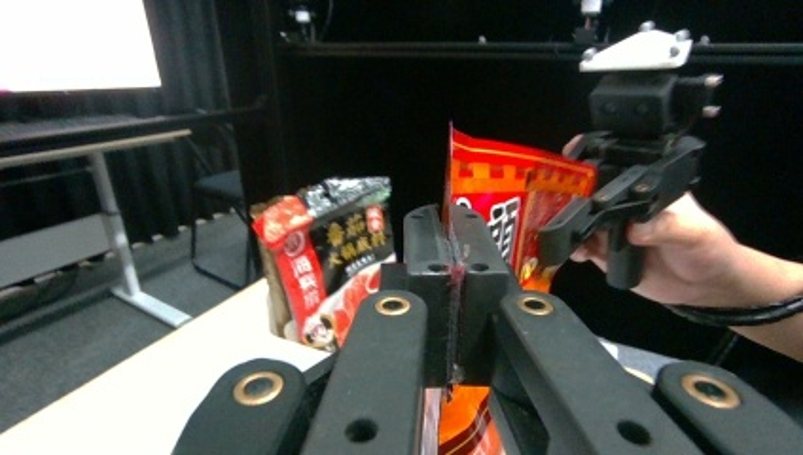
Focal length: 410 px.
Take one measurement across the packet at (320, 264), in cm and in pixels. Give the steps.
Real size ≈ 14.8 cm
Edge pixels: (265, 269), (393, 259)
Size in the image = √((393 - 265)² + (269 - 259)²) = 128 px
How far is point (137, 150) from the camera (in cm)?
208.5
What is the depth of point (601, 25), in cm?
100.4
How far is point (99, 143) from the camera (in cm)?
102.3
